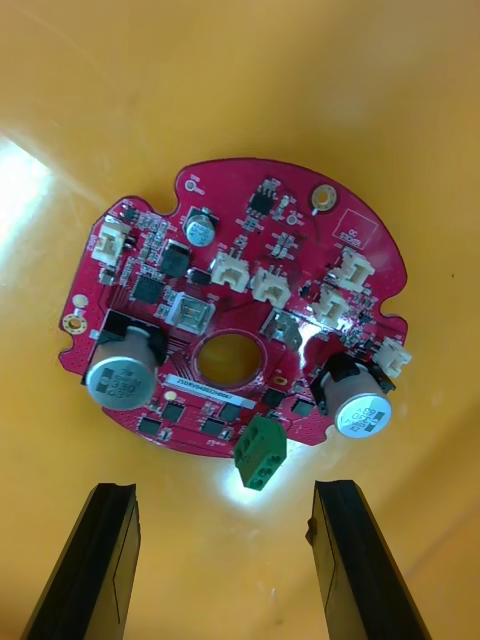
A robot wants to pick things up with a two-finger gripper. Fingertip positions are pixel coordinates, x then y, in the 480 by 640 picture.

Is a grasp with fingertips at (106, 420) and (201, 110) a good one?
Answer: Yes

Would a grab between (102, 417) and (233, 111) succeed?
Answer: Yes

